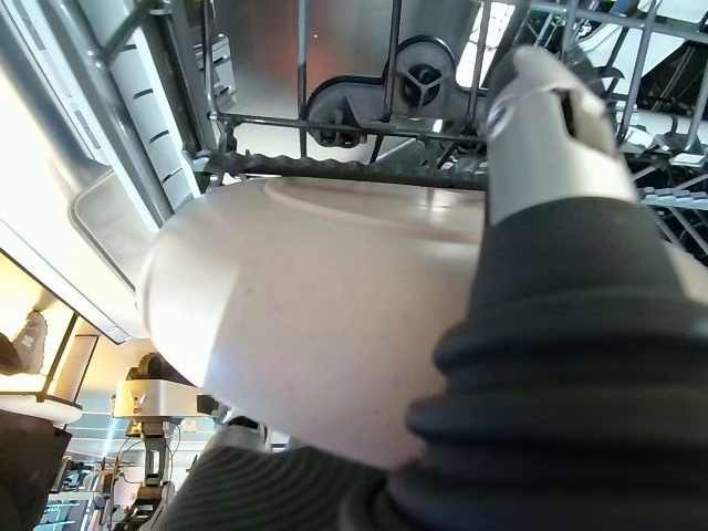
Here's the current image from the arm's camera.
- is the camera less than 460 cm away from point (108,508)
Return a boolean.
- true
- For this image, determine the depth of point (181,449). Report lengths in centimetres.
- 200.9 cm
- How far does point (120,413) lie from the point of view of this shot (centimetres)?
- 184.1 cm
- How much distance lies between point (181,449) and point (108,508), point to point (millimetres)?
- 540 mm
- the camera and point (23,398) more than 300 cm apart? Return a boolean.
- false
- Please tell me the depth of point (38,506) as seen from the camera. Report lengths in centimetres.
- 119.6 cm
